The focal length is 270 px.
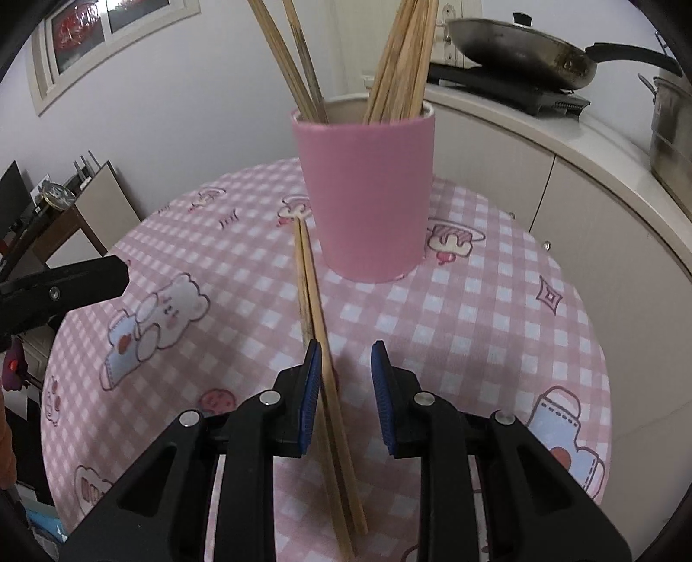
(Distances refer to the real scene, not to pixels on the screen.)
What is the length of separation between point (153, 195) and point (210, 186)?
4.274 feet

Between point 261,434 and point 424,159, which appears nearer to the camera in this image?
point 261,434

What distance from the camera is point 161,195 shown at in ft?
4.001

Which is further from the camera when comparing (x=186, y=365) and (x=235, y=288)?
(x=235, y=288)

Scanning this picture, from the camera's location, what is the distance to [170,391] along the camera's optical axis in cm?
14.4

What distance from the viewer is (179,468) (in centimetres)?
4.5

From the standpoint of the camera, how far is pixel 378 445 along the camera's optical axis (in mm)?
116

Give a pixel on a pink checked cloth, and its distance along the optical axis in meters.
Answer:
(498, 329), 0.147 meters

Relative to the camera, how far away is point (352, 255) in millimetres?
167

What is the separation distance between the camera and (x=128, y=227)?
0.962m

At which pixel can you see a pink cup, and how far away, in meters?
[366, 195], 0.129 meters

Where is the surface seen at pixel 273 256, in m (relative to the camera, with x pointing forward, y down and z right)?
(0.212, -0.021, -0.058)

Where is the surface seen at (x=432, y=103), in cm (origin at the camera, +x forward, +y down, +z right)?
(33.0, -27.7, 13.7)

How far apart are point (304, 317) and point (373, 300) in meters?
0.046

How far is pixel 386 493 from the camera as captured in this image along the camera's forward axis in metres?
0.099

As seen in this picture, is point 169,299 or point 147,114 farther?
point 147,114

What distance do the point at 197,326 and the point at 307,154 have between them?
0.142m

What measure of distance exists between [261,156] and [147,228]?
1335mm

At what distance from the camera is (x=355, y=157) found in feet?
0.368

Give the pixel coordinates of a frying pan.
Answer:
(519, 48)
